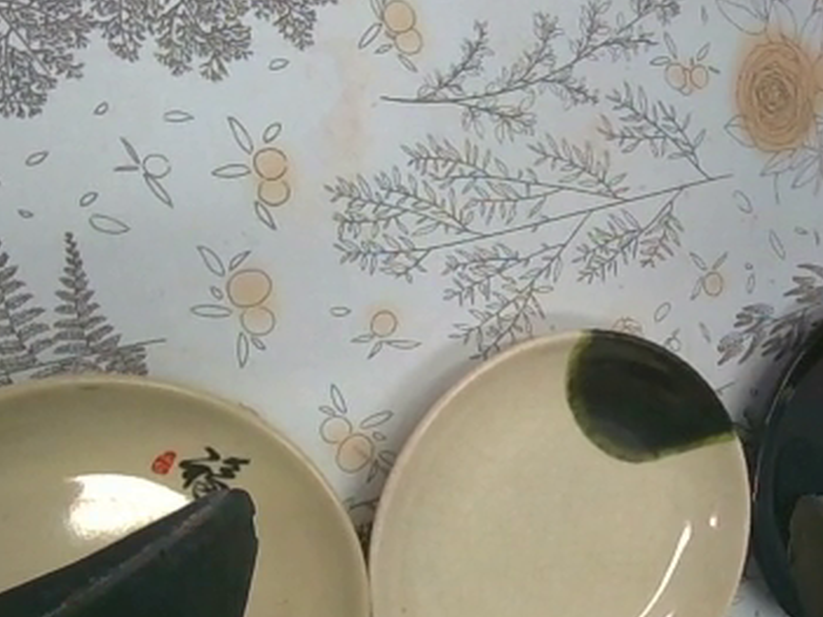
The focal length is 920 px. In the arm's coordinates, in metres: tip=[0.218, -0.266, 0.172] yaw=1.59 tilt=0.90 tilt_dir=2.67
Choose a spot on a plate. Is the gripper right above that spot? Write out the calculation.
Plate: pixel (561, 526)
Where the gripper would land: (270, 415)
Gap right in the image ≈ 0.101 m
Gap up in the image ≈ -0.046 m
Image right, in the arm's axes = (cos(yaw), sin(yaw)) = (cos(1.59), sin(1.59)) = (-0.019, 1.000)
Image up, in the arm's axes = (-sin(yaw), cos(yaw)) = (-1.000, -0.019)
Move = gap right × image right + gap up × image up = 0.101 × (-0.019, 1.000) + (-0.046) × (-1.000, -0.019) = (0.044, 0.102) m
Goal = tip + move = (0.218, -0.266) + (0.044, 0.102) = (0.262, -0.164) m
Distance to move = √(0.044² + 0.102²) = 0.111 m
Lined up (within 0.02 m)? 0.111 ≥ 0.02, so no
